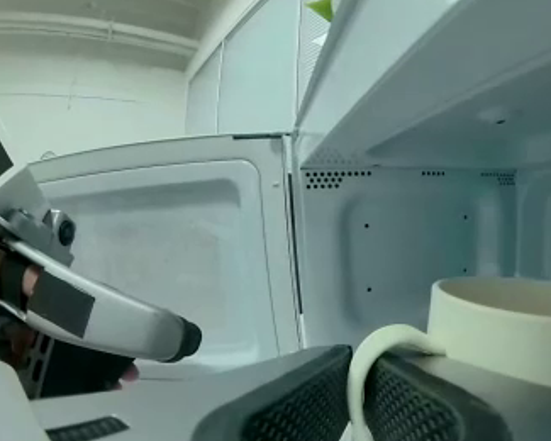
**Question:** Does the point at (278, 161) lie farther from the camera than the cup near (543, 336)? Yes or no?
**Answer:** Yes.

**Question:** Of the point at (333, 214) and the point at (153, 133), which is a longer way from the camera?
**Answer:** point at (153, 133)

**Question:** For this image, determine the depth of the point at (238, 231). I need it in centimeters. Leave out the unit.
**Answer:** 22.7

